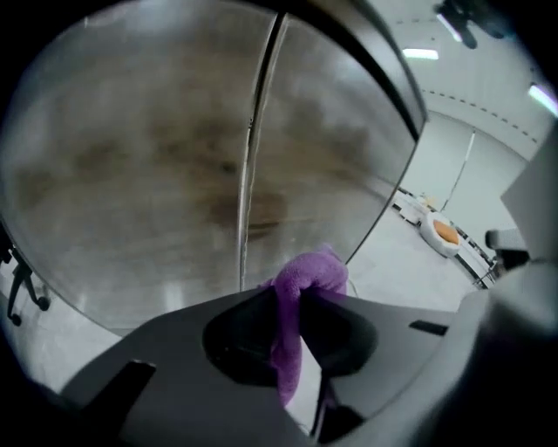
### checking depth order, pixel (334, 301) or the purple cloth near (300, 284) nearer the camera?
Pixel (334, 301)

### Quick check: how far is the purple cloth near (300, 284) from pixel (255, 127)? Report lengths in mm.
127 millimeters

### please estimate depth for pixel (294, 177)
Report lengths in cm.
13.8 centimeters

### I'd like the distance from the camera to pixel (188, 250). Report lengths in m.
0.131 meters

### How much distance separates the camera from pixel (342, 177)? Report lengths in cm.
16.8 centimeters

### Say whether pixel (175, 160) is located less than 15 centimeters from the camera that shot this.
Yep

